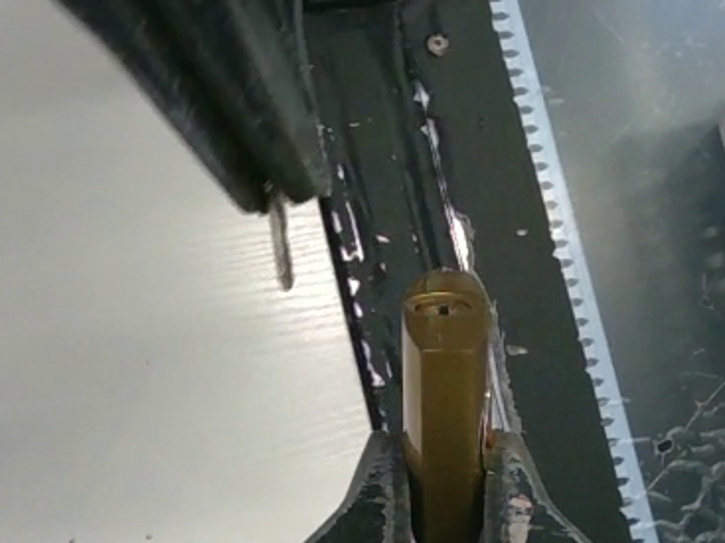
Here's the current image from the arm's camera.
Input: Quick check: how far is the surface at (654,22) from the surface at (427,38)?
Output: approx. 136mm
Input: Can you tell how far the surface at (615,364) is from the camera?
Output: approx. 442mm
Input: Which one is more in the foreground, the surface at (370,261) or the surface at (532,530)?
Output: the surface at (532,530)
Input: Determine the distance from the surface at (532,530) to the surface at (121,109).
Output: approx. 392mm
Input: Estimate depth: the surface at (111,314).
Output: approx. 424mm
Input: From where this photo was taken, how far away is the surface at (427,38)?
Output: approx. 463mm
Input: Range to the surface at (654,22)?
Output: approx. 486mm
